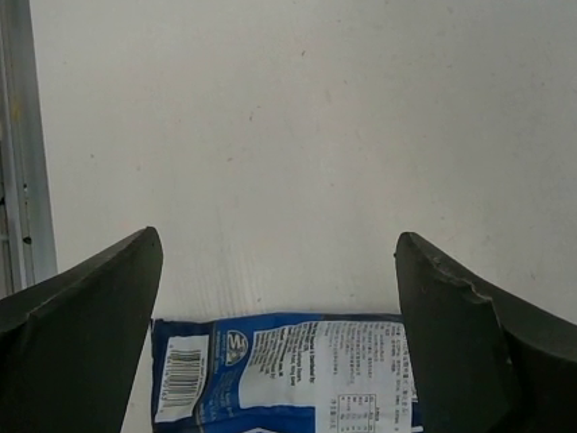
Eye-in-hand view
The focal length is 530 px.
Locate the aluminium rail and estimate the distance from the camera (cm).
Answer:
(3, 57), 41.8 cm
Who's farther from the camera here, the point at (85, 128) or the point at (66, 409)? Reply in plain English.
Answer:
That would be the point at (85, 128).
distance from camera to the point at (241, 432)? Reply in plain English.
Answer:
It's roughly 28.8 cm from the lens.
